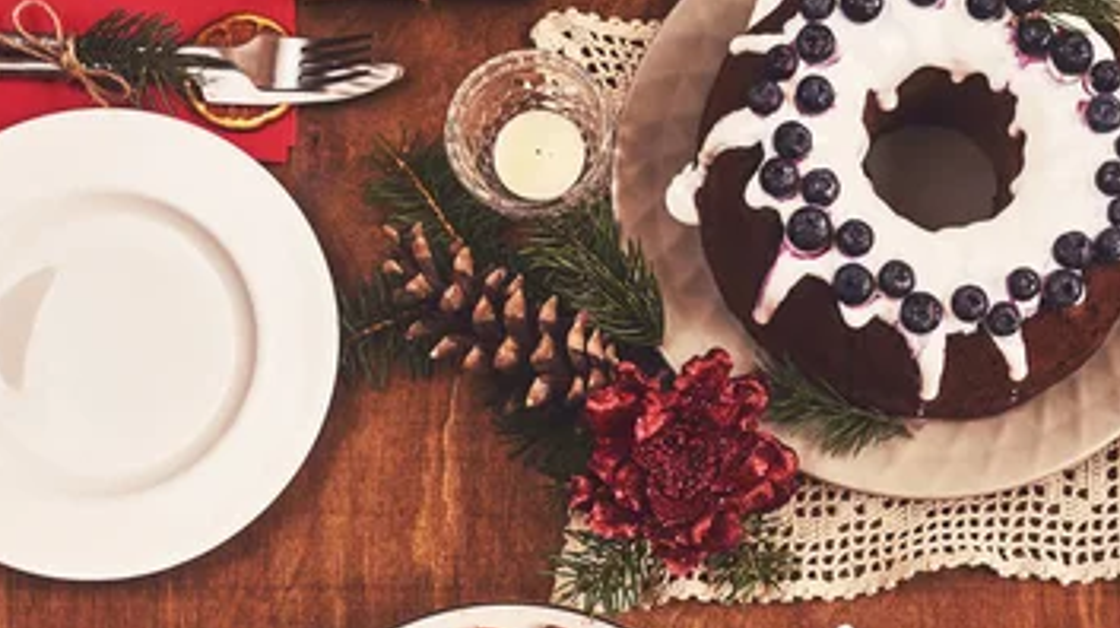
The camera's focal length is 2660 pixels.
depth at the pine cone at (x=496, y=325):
1179mm
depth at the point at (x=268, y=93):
1204mm
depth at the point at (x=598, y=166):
1197mm
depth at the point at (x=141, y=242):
1202mm
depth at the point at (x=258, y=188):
1191mm
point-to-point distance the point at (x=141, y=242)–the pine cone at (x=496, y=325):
170mm
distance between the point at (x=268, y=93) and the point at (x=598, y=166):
154mm
